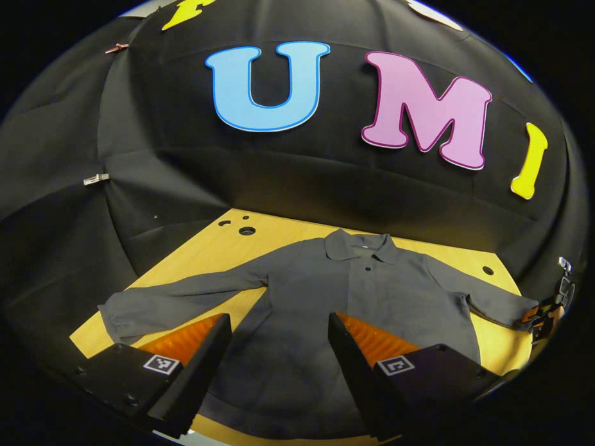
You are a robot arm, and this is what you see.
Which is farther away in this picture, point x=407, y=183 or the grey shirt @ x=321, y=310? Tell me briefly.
point x=407, y=183

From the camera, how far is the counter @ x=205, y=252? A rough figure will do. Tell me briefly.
Looks like 51 cm.

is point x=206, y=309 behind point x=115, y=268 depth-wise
No

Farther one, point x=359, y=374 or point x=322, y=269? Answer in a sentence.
Point x=322, y=269 is deeper.

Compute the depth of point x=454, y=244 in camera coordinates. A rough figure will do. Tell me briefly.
Roughly 54 cm.

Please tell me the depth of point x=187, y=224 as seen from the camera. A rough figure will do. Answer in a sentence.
Its depth is about 74 cm.

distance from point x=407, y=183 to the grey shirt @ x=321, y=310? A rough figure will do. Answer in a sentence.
They're about 40 cm apart.

